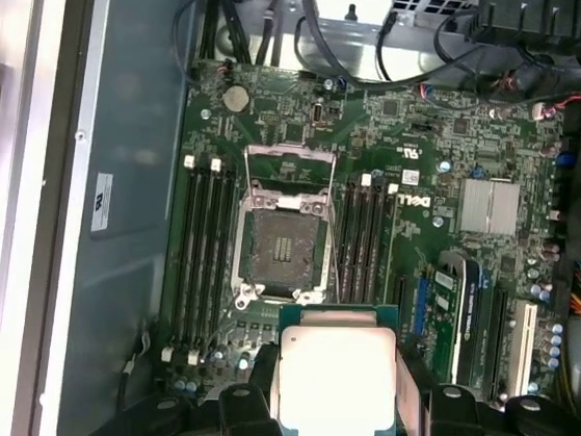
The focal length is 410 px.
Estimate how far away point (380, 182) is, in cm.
31.3
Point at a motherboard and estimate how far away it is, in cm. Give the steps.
Pixel: (323, 190)
Edge pixels: (171, 225), (552, 264)
Span in pixels = √((552 - 171)² + (264 - 225)²) = 383 px
Real span ≈ 30.9 cm
Distance = focal length · real span / span in pixels = 410 · 30.9 / 383 = 33.1 cm
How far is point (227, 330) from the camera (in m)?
0.33
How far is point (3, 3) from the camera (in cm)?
35.0
